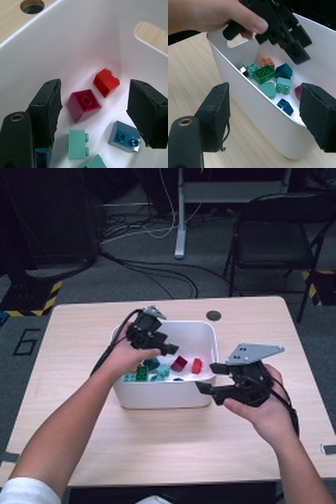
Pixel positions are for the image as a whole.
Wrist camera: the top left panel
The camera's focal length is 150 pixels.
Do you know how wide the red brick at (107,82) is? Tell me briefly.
3.1 centimetres or so.
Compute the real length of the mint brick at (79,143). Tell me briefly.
It's 3.2 centimetres long.
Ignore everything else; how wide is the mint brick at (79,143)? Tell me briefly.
It's about 1.9 centimetres across.
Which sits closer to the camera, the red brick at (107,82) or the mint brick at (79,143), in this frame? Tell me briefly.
The mint brick is closer to the camera.
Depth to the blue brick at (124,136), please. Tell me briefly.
The camera is 18.2 centimetres from the blue brick at (124,136).
